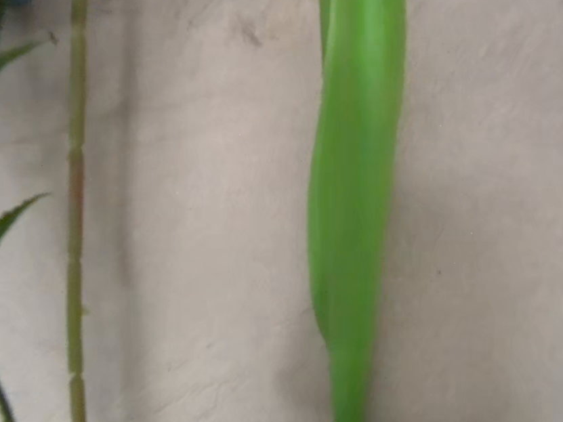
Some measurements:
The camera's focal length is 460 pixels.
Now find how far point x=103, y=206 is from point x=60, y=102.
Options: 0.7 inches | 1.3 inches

1.3 inches

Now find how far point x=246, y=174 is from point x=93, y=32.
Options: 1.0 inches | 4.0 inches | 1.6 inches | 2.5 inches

2.5 inches

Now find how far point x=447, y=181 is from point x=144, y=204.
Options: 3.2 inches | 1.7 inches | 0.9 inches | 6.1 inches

3.2 inches

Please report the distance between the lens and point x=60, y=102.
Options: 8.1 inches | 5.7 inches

5.7 inches

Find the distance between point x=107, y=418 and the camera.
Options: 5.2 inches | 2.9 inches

5.2 inches

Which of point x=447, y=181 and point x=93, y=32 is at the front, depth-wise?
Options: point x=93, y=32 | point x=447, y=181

point x=447, y=181

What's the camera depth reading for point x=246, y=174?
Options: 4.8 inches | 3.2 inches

4.8 inches

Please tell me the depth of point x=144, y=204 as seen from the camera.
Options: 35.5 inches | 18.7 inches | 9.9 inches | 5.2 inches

5.2 inches

